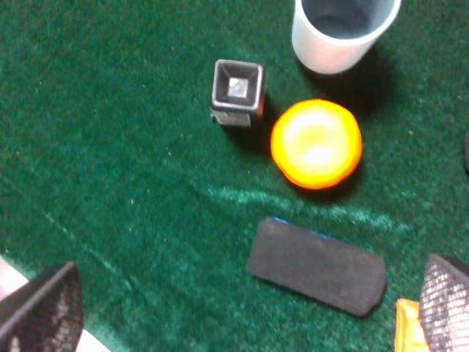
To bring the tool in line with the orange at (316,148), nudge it right.
